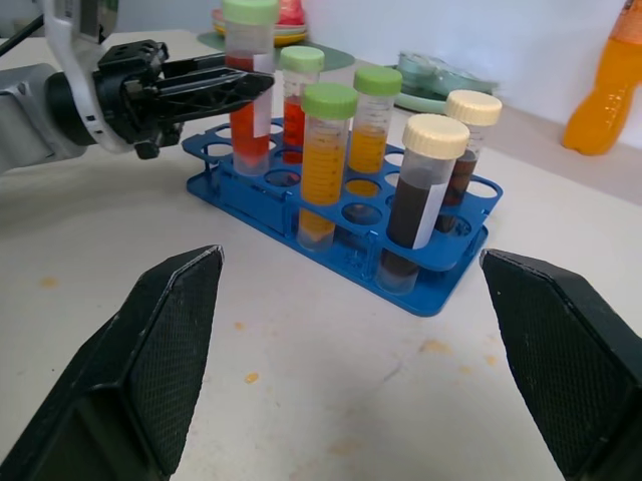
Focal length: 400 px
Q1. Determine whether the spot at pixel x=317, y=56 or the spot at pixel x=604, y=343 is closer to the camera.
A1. The spot at pixel x=604, y=343, it seems.

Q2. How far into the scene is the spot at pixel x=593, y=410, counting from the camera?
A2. Roughly 2.5 inches.

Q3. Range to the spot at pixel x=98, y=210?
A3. That's 12.7 inches.

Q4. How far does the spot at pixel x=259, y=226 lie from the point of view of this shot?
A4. About 12.4 inches.

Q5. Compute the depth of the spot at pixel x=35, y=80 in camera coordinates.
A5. The spot at pixel x=35, y=80 sits about 9.2 inches away.

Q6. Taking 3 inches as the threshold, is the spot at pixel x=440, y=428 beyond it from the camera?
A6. Yes.

